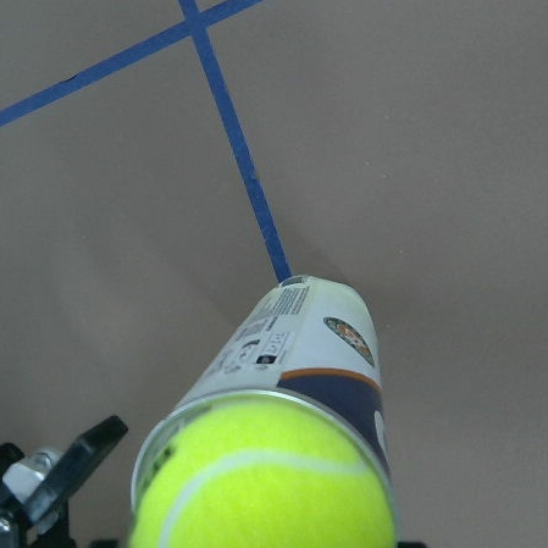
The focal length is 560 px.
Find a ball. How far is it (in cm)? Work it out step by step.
Location: (260, 474)
Edges: (155, 471), (375, 471)
Apparent span = 375 - 155 = 220 px
Physical span: about 5.9 cm
Depth = focal length * physical span / apparent span = 560 * 5.9 / 220 = 15.0 cm
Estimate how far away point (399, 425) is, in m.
0.36
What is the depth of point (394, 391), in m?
0.36
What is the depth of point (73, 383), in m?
0.42
